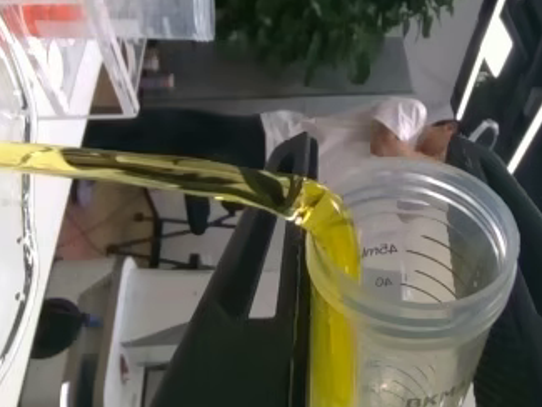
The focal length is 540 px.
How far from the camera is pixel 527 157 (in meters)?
4.843

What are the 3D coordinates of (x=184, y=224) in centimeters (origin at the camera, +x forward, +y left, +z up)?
(355.0, 53.5, -12.8)

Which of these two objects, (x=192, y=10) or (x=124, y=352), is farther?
(x=124, y=352)

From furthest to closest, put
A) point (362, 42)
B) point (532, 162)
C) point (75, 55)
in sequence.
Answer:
1. point (532, 162)
2. point (362, 42)
3. point (75, 55)

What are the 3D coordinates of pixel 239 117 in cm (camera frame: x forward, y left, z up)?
(204.0, 11.1, 32.2)

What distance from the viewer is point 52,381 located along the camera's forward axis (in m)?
1.783

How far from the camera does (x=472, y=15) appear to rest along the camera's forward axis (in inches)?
148.76

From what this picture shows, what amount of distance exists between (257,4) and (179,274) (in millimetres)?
1471

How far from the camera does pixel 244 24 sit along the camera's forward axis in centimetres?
289.1

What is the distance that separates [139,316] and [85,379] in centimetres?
25.3

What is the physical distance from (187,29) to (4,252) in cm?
16.6

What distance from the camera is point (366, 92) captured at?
3312 millimetres

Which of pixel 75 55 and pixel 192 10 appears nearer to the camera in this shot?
pixel 192 10

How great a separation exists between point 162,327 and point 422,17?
230.4cm

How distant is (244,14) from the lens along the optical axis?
284.2 centimetres

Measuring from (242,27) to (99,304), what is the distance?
165.6cm

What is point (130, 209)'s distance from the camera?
3115 mm

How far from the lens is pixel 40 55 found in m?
0.369

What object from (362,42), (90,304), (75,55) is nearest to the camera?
(75,55)

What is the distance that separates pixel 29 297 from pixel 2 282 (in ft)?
0.085

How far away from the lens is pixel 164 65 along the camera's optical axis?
3.490 meters

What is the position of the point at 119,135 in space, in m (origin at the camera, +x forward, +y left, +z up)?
(2.039, 0.541, 0.248)

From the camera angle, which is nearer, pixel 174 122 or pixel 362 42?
pixel 174 122
